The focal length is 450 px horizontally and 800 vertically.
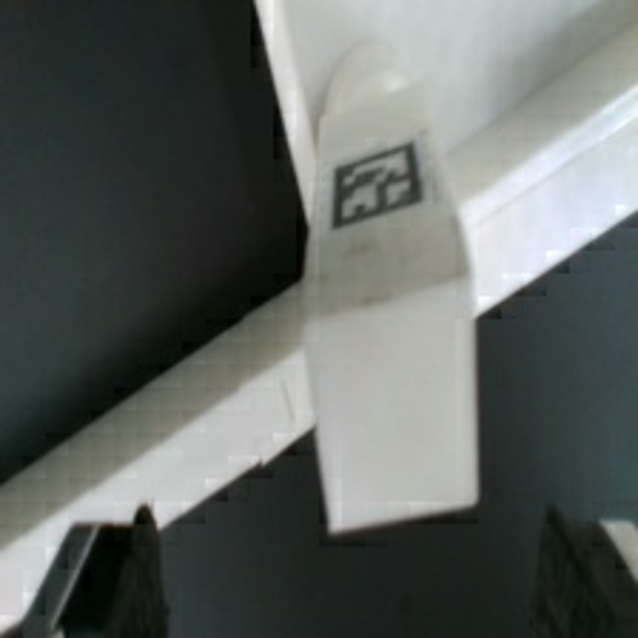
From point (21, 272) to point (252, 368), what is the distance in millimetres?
91

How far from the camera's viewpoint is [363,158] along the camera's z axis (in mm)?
111

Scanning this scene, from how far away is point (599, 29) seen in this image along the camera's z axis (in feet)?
0.54

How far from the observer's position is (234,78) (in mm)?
159

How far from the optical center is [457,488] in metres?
0.09

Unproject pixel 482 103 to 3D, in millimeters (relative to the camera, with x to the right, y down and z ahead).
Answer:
(59, -44, 168)

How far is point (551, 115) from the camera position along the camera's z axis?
156 millimetres

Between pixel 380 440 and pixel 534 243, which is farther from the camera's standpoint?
pixel 534 243

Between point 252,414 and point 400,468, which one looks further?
point 252,414

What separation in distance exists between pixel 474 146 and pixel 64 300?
16.1 cm

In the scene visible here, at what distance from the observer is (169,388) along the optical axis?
18.2 centimetres

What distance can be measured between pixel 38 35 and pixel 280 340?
99 mm

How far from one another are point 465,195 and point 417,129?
4.8 cm

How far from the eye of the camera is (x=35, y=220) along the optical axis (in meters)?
0.17

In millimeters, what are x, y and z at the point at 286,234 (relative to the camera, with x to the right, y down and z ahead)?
(-15, -18, 178)

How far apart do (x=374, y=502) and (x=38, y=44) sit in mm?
141

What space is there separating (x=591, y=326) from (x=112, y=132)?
8.07 inches

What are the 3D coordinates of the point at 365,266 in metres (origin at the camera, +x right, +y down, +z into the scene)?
(0.008, -0.005, 0.084)

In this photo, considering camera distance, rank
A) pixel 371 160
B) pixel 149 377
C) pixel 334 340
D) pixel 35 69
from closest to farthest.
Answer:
pixel 334 340, pixel 371 160, pixel 35 69, pixel 149 377

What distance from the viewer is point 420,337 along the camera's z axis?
0.258ft

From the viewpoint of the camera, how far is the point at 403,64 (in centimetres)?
16.1

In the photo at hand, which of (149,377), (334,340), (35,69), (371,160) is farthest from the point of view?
(149,377)

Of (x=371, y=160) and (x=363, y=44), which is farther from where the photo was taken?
(x=363, y=44)
